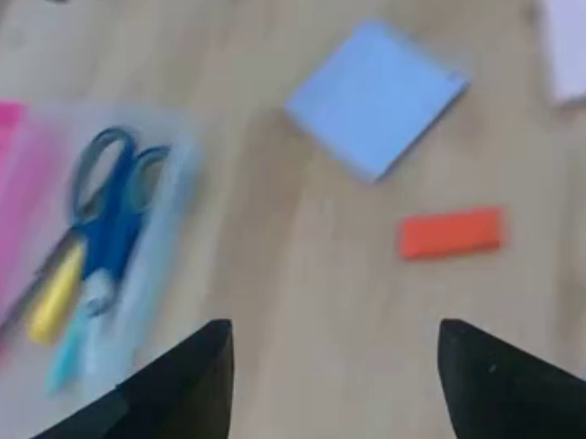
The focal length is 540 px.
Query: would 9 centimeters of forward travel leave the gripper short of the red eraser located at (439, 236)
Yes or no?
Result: Yes.
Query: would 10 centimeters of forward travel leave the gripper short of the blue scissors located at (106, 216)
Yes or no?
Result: Yes.
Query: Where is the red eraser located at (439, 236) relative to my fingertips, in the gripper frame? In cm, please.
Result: Right: 6.5 centimeters, down: 3.0 centimeters and forward: 16.3 centimeters.
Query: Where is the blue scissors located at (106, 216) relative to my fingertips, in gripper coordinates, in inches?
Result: Left: 4.8 inches, down: 1.4 inches and forward: 8.6 inches.
